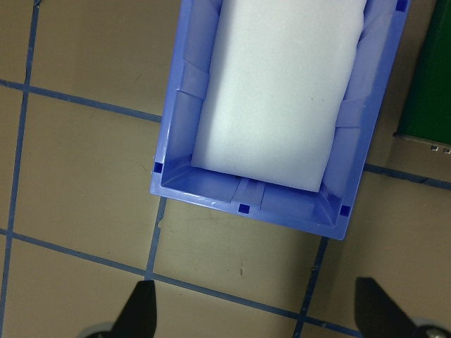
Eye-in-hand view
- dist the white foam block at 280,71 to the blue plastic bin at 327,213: 0.18 metres.
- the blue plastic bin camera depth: 0.35 metres.
